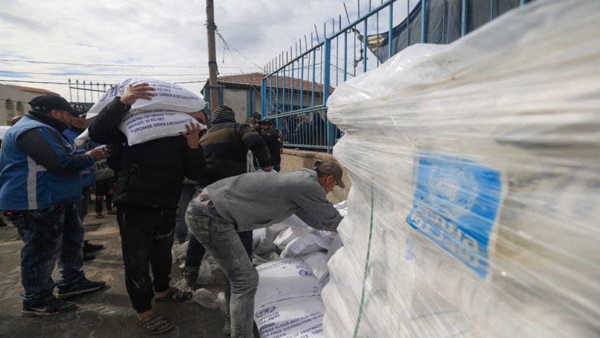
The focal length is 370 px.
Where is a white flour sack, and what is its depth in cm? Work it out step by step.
Pixel: (157, 102)
Endpoints: (101, 97), (203, 98)
Size in pixels = sqrt((203 - 101)**2 + (98 - 97)**2) = 102 px
True size ~ 68.5 cm
Depth = focal length * true size / size in pixels = 370 * 68.5 / 102 = 248.5 cm
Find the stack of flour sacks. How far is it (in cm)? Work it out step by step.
Pixel: (151, 110)
Endpoints: (87, 118), (206, 103)
Size in pixels = sqrt((206 - 87)**2 + (118 - 103)**2) = 120 px
True size ~ 78.7 cm
Depth = focal length * true size / size in pixels = 370 * 78.7 / 120 = 242.7 cm
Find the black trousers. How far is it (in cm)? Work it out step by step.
Pixel: (145, 251)
Endpoints: (145, 207), (145, 311)
Size in pixels = 311 - 207 = 104 px
True size ~ 72.5 cm
Depth = focal length * true size / size in pixels = 370 * 72.5 / 104 = 257.9 cm
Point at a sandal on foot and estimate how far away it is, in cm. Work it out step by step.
Pixel: (177, 294)
Endpoints: (154, 299), (193, 294)
Size in pixels = sqrt((193 - 154)**2 + (299 - 294)**2) = 39 px
True size ~ 33.0 cm
Depth = focal length * true size / size in pixels = 370 * 33.0 / 39 = 313.1 cm
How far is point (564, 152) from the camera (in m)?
0.877
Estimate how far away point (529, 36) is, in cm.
92.6
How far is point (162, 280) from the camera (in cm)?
299.6
